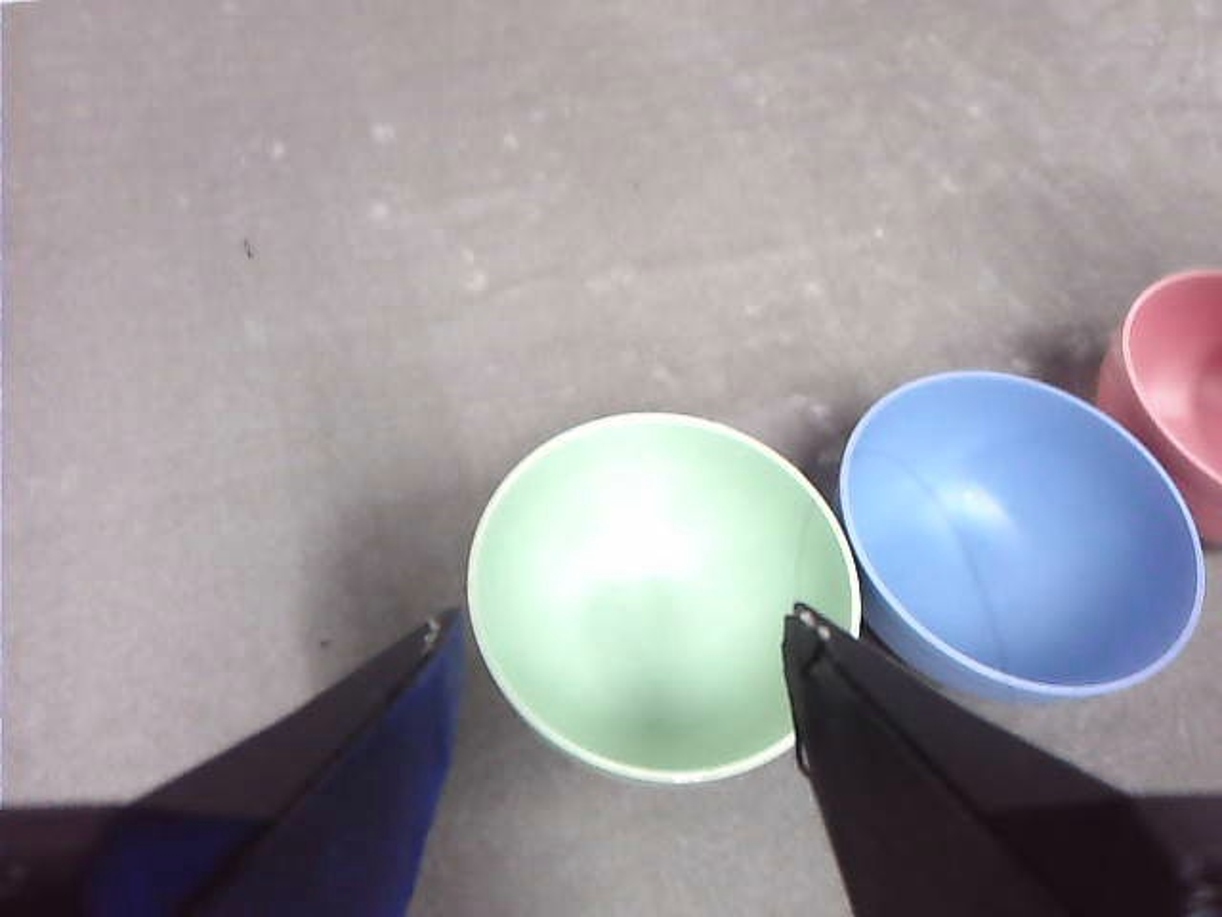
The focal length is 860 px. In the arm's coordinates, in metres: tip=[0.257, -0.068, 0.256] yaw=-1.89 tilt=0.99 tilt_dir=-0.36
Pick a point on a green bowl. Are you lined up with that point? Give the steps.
Green bowl: at (663, 595)
Going straight down, the gripper lands at: (586, 913)
Offset right in the image: about 0.032 m
Offset up in the image: about 0.129 m
Image right, in the arm's axes = (cos(yaw), sin(yaw)) = (cos(-1.89), sin(-1.89)) = (-0.314, -0.949)
Image up, in the arm's axes = (-sin(yaw), cos(yaw)) = (0.949, -0.314)
Move = offset right * image right + offset up * image up = 0.032 * (-0.314, -0.949) + 0.129 * (0.949, -0.314) = (0.112, -0.071) m
Goal = tip + move = (0.257, -0.068) + (0.112, -0.071) = (0.369, -0.139) m
Length of the move = sqrt(0.112^2 + (-0.071)^2) = 0.133 m
Lined up (within 0.02 m)? 0.133 >= 0.02, so no
